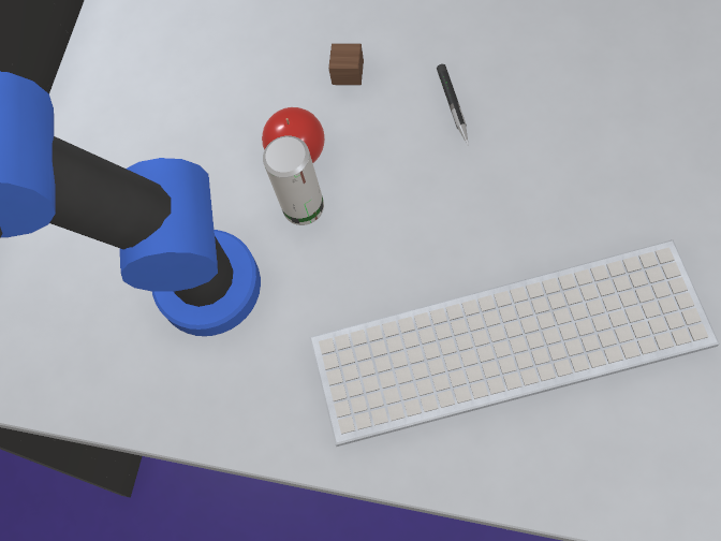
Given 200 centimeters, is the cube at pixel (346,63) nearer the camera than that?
yes

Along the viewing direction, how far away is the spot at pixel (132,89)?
approx. 117.1 centimeters

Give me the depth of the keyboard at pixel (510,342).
approx. 97.2 centimeters

